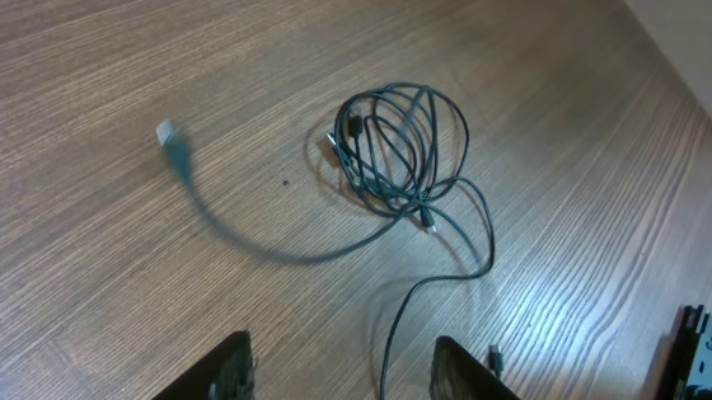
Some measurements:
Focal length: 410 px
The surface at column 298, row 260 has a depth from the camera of 32.9cm.
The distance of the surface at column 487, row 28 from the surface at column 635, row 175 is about 29.5cm.
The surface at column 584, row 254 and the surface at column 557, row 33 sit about 32.9cm from each other.
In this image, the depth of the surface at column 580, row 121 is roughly 56.3cm.
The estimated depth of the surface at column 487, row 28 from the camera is 53.3cm.
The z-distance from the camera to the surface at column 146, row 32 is 33.1cm.
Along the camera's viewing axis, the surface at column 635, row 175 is 58.3cm out.
